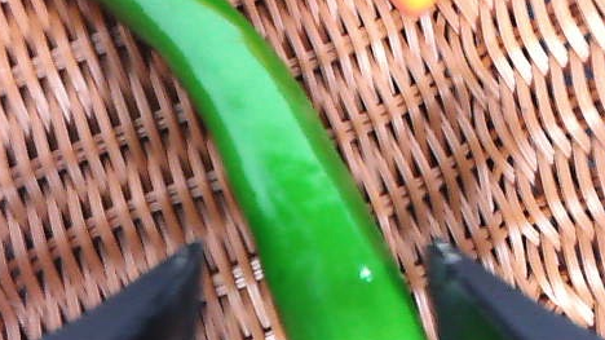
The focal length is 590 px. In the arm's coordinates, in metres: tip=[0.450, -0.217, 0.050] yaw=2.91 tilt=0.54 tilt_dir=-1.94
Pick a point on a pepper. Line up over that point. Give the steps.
Pepper: at (269, 167)
Spot straight below the gripper: (315, 259)
Error right in the picture ≈ -0.010 m
Error up in the picture ≈ 0.020 m
Picture right, in the arm's axes = (cos(yaw), sin(yaw)) = (cos(2.91), sin(2.91)) = (-0.973, 0.230)
Picture up, in the arm's axes = (-sin(yaw), cos(yaw)) = (-0.230, -0.973)
Move = error right * picture right + error up * picture up = -0.010 * (-0.973, 0.230) + 0.020 * (-0.230, -0.973) = (0.005, -0.022) m
Goal = tip + move = (0.450, -0.217) + (0.005, -0.022) = (0.455, -0.239) m
Distance to move = sqrt(0.005^2 + (-0.022)^2) = 0.023 m
Lined up before the move (within 0.02 m)? 0.023 >= 0.02, so no
